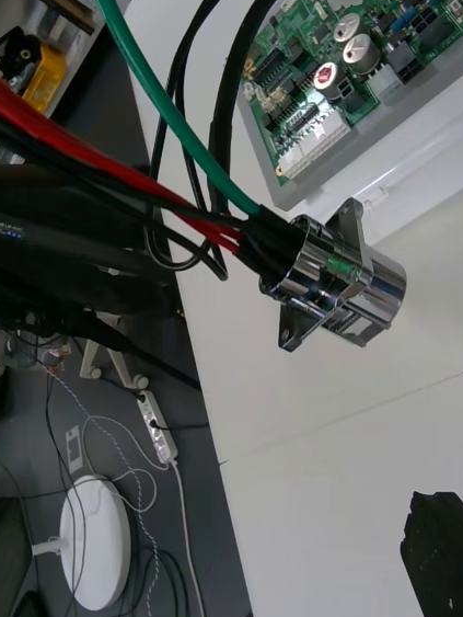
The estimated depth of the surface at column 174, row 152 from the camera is 661mm.
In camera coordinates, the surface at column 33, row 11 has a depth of 2519mm.
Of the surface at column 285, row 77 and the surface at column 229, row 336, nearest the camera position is the surface at column 285, row 77.
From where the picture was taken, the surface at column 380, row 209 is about 356mm away.
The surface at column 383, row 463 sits 375mm from the camera.
